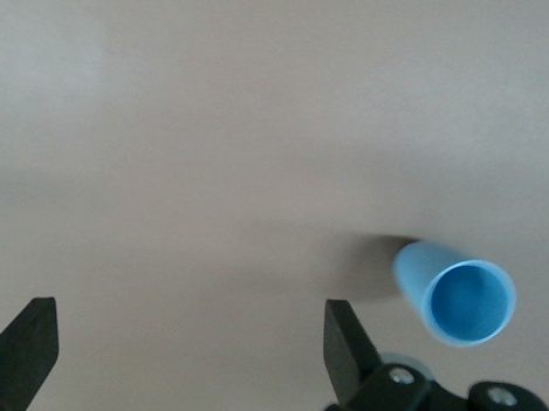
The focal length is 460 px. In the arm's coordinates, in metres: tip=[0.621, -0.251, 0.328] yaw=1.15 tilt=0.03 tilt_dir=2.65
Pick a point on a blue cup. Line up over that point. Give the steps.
Blue cup: pixel (464, 296)
Spot straight below the gripper: (209, 194)
Gap right in the image ≈ 0.250 m
Gap up in the image ≈ -0.098 m
Image right, in the arm's axes = (cos(yaw), sin(yaw)) = (cos(1.15), sin(1.15)) = (0.408, 0.913)
Image up, in the arm's axes = (-sin(yaw), cos(yaw)) = (-0.913, 0.408)
Move = gap right × image right + gap up × image up = 0.250 × (0.408, 0.913) + (-0.098) × (-0.913, 0.408) = (0.191, 0.188) m
Goal = tip + move = (0.621, -0.251) + (0.191, 0.188) = (0.812, -0.063) m
Length of the move = √(0.191² + 0.188²) = 0.268 m
Lined up before the move (within 0.02 m)? 0.268 ≥ 0.02, so no
